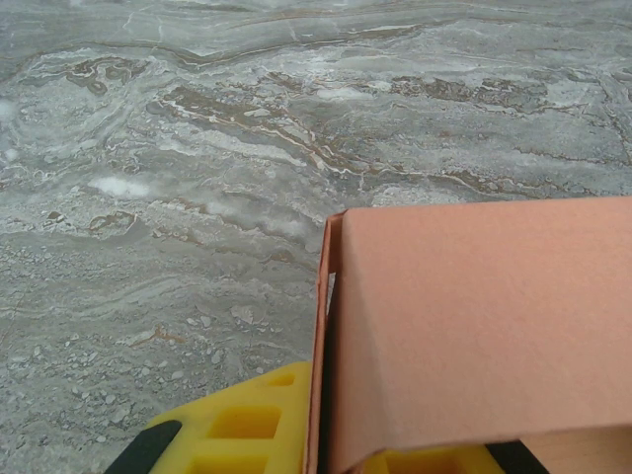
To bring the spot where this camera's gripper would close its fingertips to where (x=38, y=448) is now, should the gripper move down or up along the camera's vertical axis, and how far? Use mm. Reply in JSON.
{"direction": "down", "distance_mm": 38}

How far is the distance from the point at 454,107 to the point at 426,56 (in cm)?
6.9

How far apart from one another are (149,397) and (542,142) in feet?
0.870

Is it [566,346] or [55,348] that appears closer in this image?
[566,346]

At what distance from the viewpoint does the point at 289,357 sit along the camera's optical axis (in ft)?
0.514

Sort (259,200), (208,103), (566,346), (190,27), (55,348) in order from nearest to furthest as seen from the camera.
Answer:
1. (566,346)
2. (55,348)
3. (259,200)
4. (208,103)
5. (190,27)

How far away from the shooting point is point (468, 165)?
0.767 ft

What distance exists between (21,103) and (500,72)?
1.120 feet

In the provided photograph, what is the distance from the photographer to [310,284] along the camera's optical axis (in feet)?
0.584

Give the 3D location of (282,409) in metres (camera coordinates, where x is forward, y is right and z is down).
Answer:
(0.068, -0.007, 0.030)

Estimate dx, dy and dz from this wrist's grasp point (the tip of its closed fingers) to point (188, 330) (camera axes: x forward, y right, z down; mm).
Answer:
(68, -57, 4)

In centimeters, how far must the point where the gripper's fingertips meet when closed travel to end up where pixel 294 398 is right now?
2.4

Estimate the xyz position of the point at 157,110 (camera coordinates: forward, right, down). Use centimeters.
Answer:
(24.9, -10.6, -8.3)

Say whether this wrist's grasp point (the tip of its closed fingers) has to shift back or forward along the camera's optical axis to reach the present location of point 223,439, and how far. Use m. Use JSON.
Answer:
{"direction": "back", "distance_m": 0.035}

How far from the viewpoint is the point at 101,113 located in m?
0.244

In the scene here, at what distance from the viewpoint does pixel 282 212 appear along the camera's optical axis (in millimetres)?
203

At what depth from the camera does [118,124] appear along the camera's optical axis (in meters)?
0.239

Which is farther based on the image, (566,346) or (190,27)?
(190,27)

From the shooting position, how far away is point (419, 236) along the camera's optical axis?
61 mm

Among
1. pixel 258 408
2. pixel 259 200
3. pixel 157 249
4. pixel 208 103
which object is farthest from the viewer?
pixel 208 103

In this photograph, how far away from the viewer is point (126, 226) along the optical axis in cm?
19.2

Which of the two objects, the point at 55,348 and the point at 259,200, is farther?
the point at 259,200

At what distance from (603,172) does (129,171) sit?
0.283 metres

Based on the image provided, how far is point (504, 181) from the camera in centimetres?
22.7

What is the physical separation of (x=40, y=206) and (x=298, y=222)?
132mm

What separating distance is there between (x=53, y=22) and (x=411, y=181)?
31.6 centimetres

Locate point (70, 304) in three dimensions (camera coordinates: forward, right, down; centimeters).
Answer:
(16.5, -10.7, 2.9)
